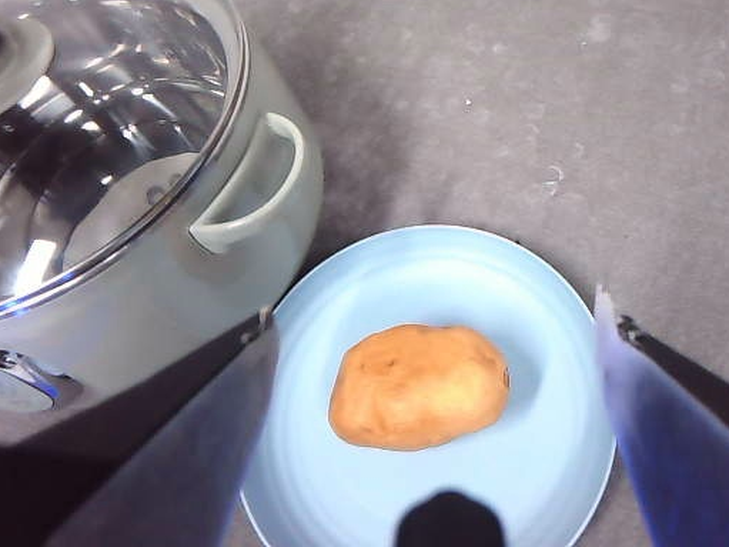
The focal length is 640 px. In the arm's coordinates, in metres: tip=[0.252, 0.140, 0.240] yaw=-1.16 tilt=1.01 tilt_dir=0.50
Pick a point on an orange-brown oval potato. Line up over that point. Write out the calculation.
Orange-brown oval potato: pixel (417, 386)
Going straight down, the gripper lands at: (499, 525)
Error right in the image ≈ -0.032 m
Error up in the image ≈ 0.049 m
Image right, in the arm's axes = (cos(yaw), sin(yaw)) = (cos(-1.16), sin(-1.16)) = (0.399, -0.917)
Image up, in the arm's axes = (-sin(yaw), cos(yaw)) = (0.917, 0.399)
Move = error right × image right + error up × image up = -0.032 × (0.399, -0.917) + 0.049 × (0.917, 0.399) = (0.032, 0.049) m
New position = tip + move = (0.252, 0.140) + (0.032, 0.049) = (0.284, 0.189) m
Length of the move = √(0.032² + 0.049²) = 0.059 m
Lined up before the move (within 0.02 m)? 0.059 ≥ 0.02, so no
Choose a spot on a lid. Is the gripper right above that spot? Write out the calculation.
Lid: pixel (109, 83)
Going straight down, the gripper lands at: (499, 525)
Error right in the image ≈ -0.242 m
Error up in the image ≈ 0.258 m
Image right, in the arm's axes = (cos(yaw), sin(yaw)) = (cos(-1.16), sin(-1.16)) = (0.399, -0.917)
Image up, in the arm's axes = (-sin(yaw), cos(yaw)) = (0.917, 0.399)
Move = error right × image right + error up × image up = -0.242 × (0.399, -0.917) + 0.258 × (0.917, 0.399) = (0.140, 0.325) m
New position = tip + move = (0.252, 0.140) + (0.140, 0.325) = (0.392, 0.465) m
Length of the move = √(0.140² + 0.325²) = 0.354 m
Lined up (within 0.02 m)? 0.354 ≥ 0.02, so no
